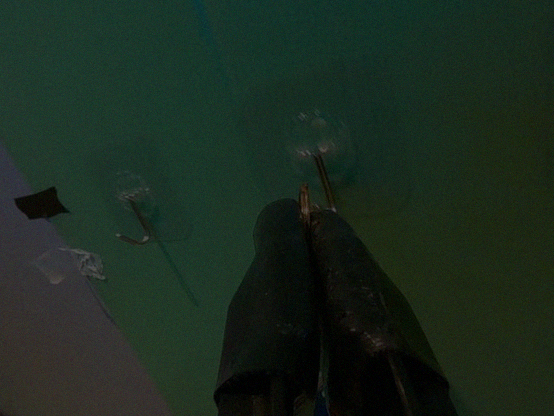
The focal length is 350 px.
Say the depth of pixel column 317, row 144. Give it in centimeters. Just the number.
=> 13.0
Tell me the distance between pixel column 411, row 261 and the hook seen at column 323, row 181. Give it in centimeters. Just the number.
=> 4.7
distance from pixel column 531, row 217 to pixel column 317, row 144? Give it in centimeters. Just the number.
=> 7.5
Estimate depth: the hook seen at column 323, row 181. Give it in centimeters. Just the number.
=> 13.4
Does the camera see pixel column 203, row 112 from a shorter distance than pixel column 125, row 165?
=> Yes
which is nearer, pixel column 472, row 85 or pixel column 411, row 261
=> pixel column 472, row 85
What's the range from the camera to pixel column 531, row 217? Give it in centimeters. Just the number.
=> 11.4
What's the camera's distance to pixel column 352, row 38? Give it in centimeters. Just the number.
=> 10.9
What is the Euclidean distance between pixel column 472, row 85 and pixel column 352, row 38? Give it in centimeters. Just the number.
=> 3.8
